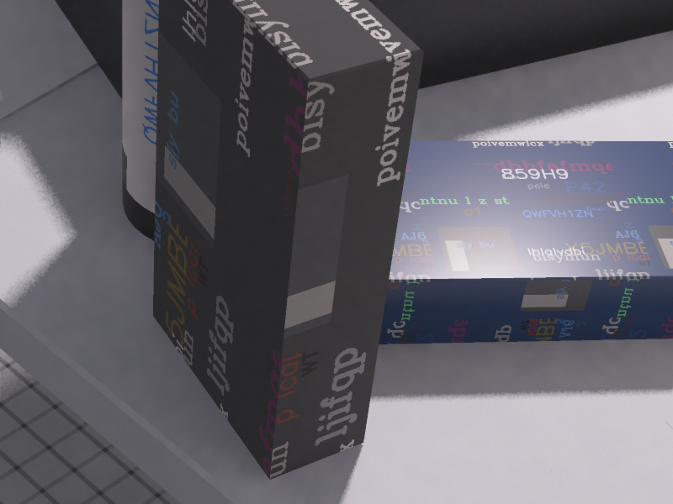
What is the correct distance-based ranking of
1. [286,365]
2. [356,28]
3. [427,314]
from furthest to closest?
1. [427,314]
2. [286,365]
3. [356,28]

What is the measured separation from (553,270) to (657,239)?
0.05 meters

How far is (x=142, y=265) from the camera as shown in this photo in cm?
62.3

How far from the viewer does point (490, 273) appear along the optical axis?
586mm

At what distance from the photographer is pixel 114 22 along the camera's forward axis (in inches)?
27.00

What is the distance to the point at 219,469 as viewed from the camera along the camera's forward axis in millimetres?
545

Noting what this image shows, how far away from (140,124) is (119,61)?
4.00 inches

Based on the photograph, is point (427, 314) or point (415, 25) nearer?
point (427, 314)

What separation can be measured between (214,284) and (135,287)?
0.09m

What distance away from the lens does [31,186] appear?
654 millimetres

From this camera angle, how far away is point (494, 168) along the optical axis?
637 millimetres

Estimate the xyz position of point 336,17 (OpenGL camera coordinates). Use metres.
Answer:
(0.000, 0.070, -0.457)

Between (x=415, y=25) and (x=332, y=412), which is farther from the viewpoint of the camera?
(x=415, y=25)

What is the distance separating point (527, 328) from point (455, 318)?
0.03 metres

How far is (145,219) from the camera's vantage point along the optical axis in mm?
631

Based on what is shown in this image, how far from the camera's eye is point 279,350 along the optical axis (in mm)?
502

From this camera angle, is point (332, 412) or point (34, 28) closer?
point (332, 412)

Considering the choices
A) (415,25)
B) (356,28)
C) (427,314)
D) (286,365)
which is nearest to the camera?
(356,28)

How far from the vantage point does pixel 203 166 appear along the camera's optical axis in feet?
1.69

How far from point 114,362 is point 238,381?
0.06 metres

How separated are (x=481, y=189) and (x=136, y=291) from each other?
0.478 feet

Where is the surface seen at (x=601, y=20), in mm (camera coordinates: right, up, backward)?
(132, 116, -763)

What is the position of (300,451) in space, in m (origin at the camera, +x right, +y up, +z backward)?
(-0.013, -0.071, -0.542)
